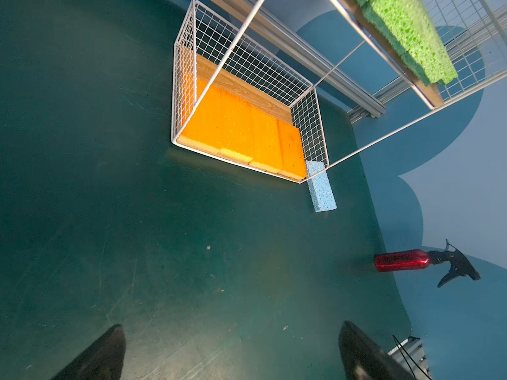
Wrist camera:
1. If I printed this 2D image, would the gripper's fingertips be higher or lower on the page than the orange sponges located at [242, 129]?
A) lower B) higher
A)
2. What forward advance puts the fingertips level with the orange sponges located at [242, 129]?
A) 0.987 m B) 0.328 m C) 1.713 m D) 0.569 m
B)
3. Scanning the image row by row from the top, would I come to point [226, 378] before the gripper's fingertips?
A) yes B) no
B)
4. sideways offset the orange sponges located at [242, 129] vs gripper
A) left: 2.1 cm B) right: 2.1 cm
B)
